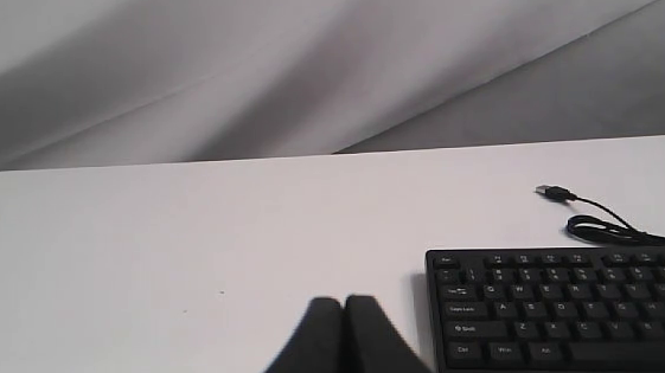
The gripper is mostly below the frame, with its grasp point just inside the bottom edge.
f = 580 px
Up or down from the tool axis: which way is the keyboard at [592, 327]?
Down.

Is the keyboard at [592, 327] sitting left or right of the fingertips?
Right.

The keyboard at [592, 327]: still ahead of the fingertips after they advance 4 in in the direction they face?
Yes.

